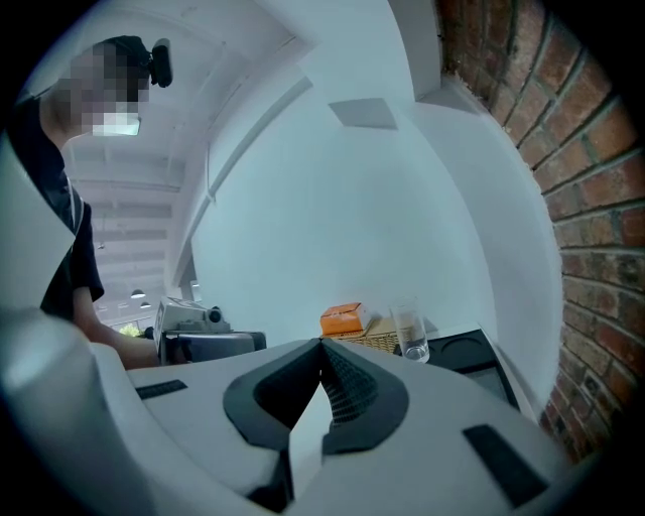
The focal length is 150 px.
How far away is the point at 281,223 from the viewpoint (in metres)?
0.723

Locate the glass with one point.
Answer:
(407, 334)

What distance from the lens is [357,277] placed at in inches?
21.45

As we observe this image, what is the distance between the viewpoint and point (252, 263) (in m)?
0.880

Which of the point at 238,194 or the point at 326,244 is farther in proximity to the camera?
the point at 238,194

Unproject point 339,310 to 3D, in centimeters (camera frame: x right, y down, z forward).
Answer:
(5.5, 17.3, 49.8)

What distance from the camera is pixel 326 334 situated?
50.3cm

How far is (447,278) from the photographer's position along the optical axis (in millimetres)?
384

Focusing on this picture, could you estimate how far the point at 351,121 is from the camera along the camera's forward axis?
1.520ft

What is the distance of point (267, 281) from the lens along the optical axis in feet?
2.670

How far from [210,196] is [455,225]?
1.710 metres

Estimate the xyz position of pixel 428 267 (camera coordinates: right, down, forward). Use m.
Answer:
(0.327, 0.024, 0.415)

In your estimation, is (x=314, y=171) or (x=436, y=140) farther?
(x=314, y=171)

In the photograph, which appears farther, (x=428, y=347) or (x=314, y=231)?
(x=314, y=231)

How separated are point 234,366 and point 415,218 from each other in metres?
0.527

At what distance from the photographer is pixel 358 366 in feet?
0.231

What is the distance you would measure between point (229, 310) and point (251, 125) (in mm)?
1426

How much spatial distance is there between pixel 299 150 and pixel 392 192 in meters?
0.491
